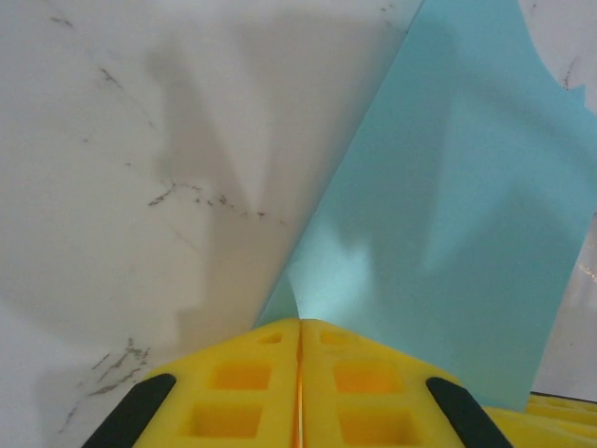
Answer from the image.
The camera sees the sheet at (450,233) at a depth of 110 mm.
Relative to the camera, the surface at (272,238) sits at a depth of 85 mm.
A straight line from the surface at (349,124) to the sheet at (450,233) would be 48 mm long.
